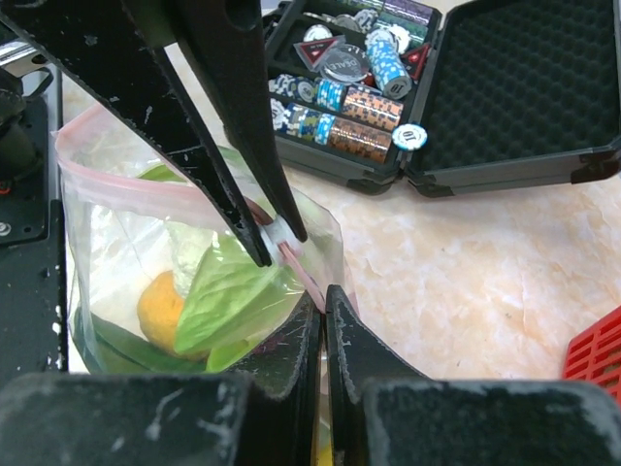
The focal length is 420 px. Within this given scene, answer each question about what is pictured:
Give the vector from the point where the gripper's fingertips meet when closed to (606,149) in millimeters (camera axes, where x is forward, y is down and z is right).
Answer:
(189, -93, 246)

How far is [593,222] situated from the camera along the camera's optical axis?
52.0 centimetres

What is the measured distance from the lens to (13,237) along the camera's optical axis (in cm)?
43.8

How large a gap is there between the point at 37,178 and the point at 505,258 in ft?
1.755

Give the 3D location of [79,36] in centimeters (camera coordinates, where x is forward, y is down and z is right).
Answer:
(7.9, -3.6, -4.2)

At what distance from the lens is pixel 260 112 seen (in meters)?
0.107

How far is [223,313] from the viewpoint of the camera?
0.580ft

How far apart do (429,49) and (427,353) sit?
1.310 feet

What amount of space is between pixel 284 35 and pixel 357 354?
1.812ft

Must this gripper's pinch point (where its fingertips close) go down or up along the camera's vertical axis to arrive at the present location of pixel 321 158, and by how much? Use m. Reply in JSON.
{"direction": "up", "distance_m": 0.105}

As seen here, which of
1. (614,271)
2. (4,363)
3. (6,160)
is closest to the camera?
(4,363)

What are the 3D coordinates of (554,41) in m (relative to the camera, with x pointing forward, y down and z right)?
(0.481, -0.229, 0.292)

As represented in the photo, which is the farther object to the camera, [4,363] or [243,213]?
[4,363]

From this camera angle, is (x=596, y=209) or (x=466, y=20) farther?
(x=466, y=20)

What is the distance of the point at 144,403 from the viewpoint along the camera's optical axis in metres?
0.033

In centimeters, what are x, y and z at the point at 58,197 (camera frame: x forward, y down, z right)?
(47.3, -3.9, -27.4)

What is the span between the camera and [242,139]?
11.0 cm

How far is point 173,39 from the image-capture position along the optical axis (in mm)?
92

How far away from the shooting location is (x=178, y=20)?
88 mm

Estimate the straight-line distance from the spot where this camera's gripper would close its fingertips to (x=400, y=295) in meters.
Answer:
0.319

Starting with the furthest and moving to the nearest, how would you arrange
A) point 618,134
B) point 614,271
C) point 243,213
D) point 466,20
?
1. point 466,20
2. point 614,271
3. point 618,134
4. point 243,213

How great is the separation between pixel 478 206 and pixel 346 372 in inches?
19.28

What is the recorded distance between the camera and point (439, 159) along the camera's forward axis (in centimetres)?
47.0

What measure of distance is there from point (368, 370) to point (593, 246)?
54.9cm

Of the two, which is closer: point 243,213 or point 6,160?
point 243,213

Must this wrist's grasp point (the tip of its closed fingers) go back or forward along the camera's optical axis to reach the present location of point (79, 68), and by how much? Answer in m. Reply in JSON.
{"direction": "back", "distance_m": 0.066}

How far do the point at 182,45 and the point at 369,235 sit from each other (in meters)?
0.402
